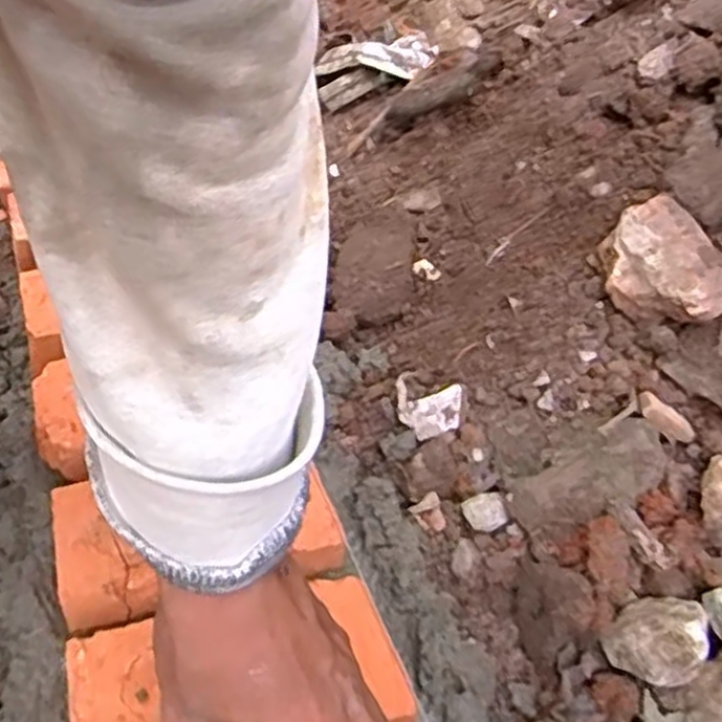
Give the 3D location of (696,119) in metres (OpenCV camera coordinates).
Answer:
(0.223, -0.163, 0.555)

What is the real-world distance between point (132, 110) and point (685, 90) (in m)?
0.469

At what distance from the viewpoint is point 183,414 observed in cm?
26.6

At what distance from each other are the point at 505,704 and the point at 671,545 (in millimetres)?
123

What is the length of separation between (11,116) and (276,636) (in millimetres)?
207

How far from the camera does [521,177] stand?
2.052 ft

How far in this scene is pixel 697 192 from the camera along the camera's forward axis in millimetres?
534

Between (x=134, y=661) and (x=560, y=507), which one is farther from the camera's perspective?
(x=560, y=507)

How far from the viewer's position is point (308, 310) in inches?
10.72

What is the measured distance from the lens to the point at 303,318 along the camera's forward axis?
271mm

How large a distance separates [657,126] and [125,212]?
1.479ft

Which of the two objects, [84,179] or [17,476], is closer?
[84,179]

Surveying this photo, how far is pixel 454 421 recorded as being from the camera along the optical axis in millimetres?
536

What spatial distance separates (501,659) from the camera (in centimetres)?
48.3

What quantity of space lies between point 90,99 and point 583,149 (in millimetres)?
466

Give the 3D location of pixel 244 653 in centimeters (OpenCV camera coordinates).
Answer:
(-4.3, 10.4, 30.9)

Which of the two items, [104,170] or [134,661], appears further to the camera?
[134,661]

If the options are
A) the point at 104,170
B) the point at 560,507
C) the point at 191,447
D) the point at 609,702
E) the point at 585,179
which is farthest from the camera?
the point at 585,179

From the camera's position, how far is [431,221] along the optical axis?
66.8 centimetres

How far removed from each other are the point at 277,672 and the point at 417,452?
240 millimetres

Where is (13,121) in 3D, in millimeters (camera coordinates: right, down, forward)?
(-105, -73, 234)

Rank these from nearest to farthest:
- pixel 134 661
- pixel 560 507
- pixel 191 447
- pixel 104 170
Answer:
pixel 104 170, pixel 191 447, pixel 134 661, pixel 560 507

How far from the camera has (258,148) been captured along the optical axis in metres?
0.224
